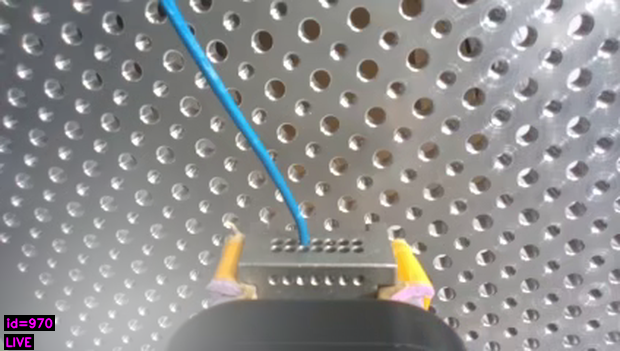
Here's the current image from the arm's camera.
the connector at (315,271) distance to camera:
114 mm
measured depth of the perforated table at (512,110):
182 mm
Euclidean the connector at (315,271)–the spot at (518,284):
149 mm
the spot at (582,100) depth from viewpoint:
177 mm
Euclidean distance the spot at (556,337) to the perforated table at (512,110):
129 mm
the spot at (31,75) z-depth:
199 mm
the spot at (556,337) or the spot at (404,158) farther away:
The spot at (556,337)
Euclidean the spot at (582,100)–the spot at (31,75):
237 mm
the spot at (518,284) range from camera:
220 mm
